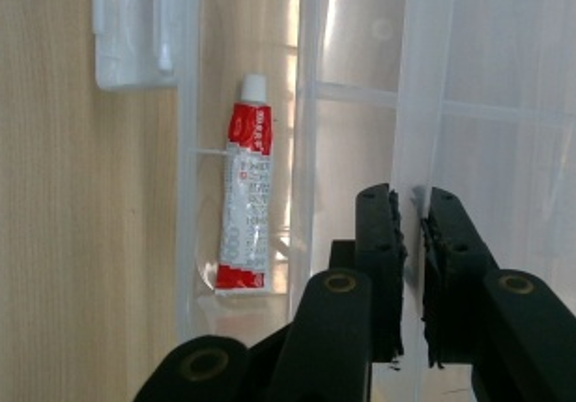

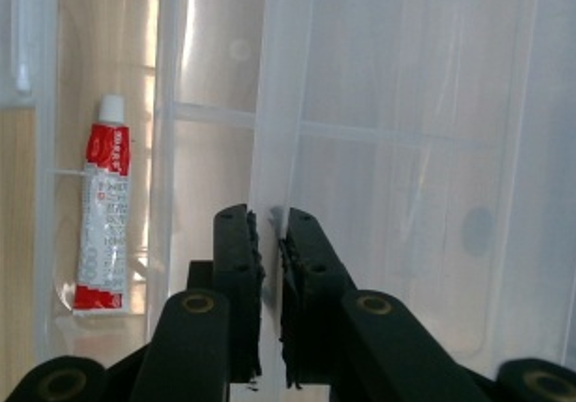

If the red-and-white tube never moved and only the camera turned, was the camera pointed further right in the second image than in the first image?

Yes

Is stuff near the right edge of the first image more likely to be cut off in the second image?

No

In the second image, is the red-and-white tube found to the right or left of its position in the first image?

Left

